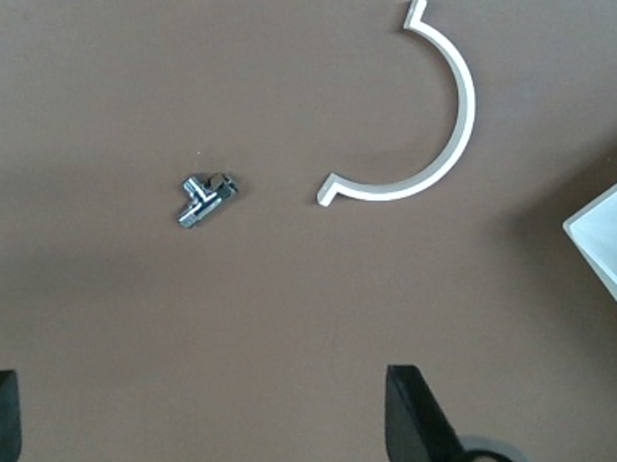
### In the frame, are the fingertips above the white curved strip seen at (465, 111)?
no

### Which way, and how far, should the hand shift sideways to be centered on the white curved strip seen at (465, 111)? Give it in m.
right 0.199

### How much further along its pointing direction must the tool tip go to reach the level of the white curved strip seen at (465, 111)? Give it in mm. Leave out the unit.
377

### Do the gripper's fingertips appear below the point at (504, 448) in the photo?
no

